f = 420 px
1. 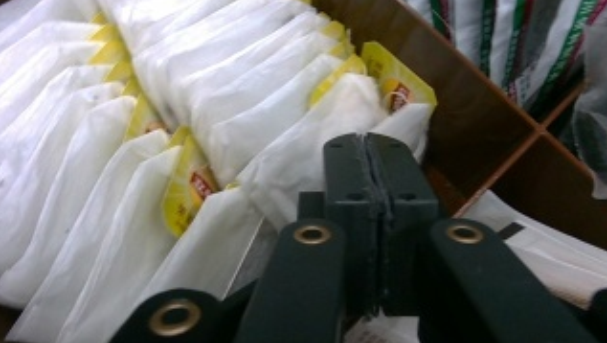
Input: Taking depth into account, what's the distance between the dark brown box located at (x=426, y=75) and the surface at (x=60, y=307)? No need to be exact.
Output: 4 inches
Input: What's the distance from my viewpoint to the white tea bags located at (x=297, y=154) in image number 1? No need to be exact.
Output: 5 inches
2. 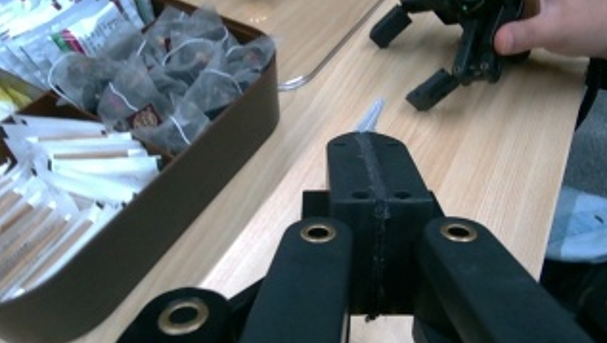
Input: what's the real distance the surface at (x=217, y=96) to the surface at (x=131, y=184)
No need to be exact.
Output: 3 inches
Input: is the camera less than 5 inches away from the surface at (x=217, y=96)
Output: no
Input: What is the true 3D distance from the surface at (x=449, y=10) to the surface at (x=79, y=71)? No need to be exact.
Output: 12 inches
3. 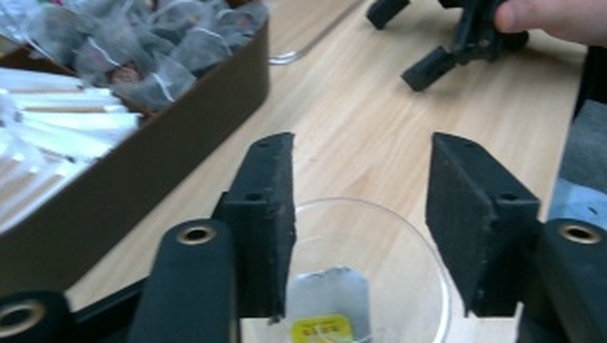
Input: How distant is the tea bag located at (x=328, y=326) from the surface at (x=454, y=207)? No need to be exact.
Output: 5 inches
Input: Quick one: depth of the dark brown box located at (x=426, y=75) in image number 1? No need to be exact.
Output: 5 inches
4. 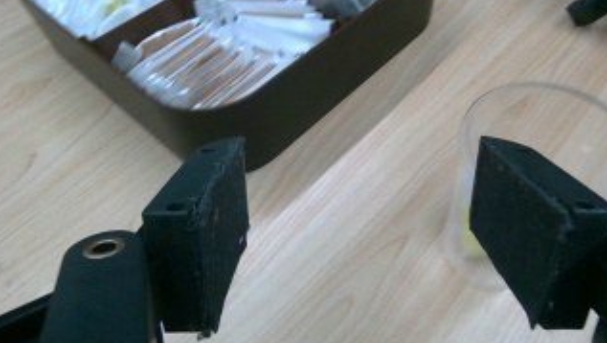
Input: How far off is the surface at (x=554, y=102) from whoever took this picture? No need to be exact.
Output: 7 inches
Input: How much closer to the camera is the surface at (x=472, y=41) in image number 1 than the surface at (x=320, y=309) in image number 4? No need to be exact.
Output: 4 inches
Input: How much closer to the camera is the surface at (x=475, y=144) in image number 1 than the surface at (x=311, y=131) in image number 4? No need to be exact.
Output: 6 inches
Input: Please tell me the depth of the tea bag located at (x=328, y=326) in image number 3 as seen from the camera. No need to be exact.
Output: 7 inches
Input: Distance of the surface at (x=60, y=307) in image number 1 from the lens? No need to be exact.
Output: 4 inches
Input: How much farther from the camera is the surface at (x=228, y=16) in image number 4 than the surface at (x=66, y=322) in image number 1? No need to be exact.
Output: 8 inches
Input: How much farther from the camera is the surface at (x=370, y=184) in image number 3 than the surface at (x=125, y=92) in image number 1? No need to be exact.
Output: 6 inches
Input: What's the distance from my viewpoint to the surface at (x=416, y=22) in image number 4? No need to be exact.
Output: 13 inches
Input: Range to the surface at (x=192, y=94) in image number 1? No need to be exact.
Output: 5 inches
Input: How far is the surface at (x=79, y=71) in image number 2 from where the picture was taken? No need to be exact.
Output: 11 inches
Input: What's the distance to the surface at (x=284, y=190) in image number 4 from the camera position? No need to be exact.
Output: 10 inches
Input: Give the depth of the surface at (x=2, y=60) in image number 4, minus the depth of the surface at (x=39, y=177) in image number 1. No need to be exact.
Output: 10 inches
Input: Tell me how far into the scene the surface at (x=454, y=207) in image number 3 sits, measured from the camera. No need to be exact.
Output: 4 inches
